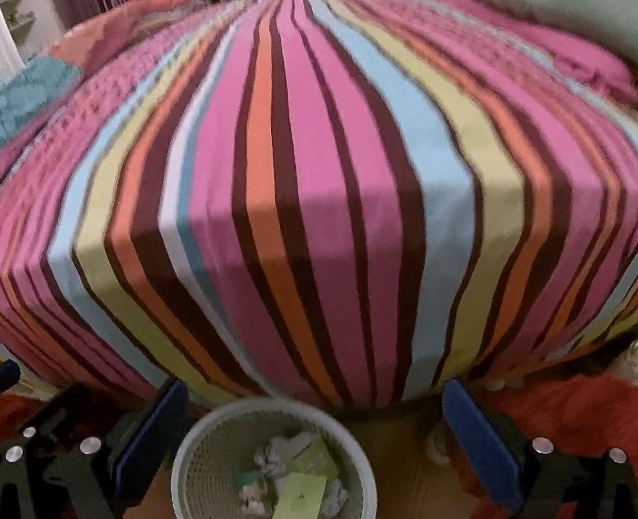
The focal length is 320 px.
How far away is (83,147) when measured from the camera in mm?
253

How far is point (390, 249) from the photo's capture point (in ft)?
0.574

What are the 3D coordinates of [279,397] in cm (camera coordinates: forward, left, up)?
(33.0, 4.6, -15.6)

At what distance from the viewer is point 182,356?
247 millimetres

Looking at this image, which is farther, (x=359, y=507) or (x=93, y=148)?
(x=359, y=507)

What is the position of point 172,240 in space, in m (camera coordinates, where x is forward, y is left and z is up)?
(0.172, 0.087, 0.013)

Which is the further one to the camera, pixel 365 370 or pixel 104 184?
pixel 365 370

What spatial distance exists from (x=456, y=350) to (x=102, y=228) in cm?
31.4

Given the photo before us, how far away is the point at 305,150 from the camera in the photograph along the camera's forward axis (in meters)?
0.180

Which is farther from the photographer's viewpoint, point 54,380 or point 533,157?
point 54,380

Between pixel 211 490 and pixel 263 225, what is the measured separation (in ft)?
1.307

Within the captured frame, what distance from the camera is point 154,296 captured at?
0.193 metres

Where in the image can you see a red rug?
(582, 406)

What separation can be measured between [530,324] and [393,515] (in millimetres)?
425

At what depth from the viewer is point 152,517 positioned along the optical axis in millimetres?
415

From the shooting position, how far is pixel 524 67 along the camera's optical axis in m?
0.256

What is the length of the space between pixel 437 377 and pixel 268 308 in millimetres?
225

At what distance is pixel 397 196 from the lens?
0.163m
